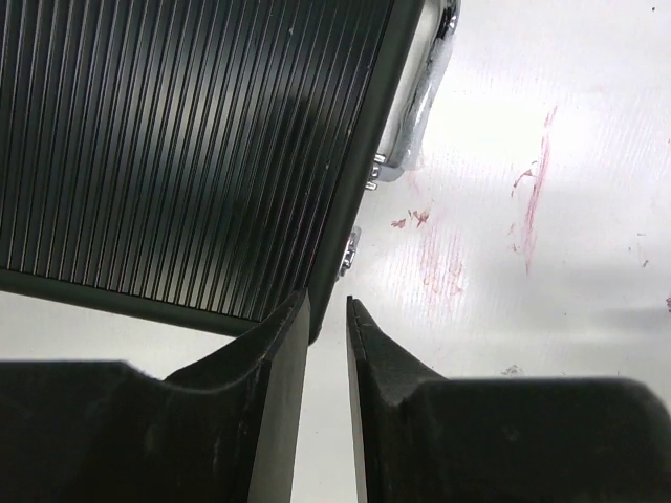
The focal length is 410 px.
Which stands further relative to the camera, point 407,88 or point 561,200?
point 561,200

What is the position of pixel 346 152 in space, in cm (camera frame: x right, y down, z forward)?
(0.4, -4.7, 18.4)

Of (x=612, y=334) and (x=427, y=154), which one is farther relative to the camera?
(x=612, y=334)

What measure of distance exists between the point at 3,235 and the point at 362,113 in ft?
0.525

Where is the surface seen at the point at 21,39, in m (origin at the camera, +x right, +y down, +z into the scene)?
(-0.118, -0.081, 0.152)

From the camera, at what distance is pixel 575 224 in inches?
11.34

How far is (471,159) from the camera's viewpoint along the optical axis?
262 millimetres

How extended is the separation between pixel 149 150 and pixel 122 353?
0.497 ft

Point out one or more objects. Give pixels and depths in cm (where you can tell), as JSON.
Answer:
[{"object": "small clasp", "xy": [349, 253]}, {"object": "ribbed lid", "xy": [188, 136], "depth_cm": 17.1}]

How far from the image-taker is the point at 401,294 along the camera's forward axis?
28.1 centimetres

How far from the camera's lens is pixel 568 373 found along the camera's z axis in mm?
327

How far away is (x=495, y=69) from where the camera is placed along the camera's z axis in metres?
0.248

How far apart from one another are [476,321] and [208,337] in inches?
7.40

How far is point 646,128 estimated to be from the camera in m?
0.276

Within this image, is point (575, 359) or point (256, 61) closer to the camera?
point (256, 61)

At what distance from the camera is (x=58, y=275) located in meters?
0.177

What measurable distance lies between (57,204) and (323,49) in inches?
5.08

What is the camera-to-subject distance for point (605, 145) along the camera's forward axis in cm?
27.4
